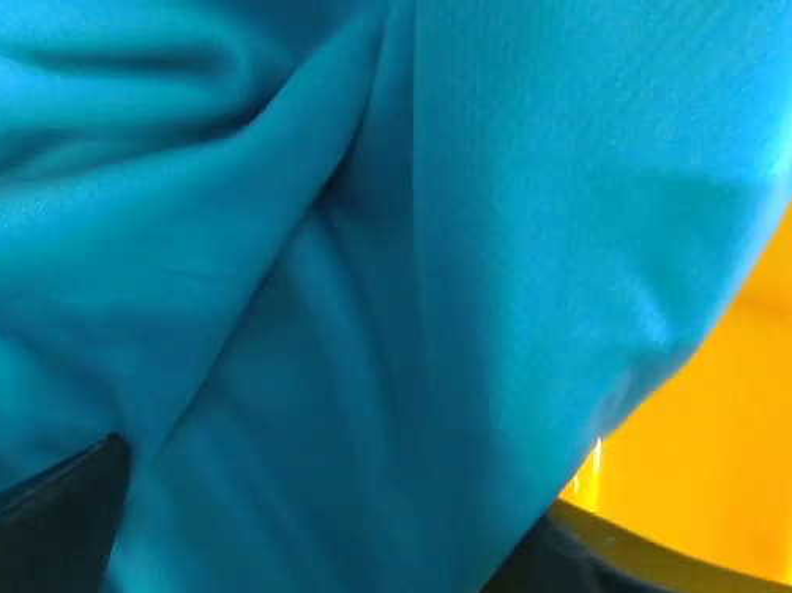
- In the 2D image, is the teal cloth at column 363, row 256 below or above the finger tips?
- Above
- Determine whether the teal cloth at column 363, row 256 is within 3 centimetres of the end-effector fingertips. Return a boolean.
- False
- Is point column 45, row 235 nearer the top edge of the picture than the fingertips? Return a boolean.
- True
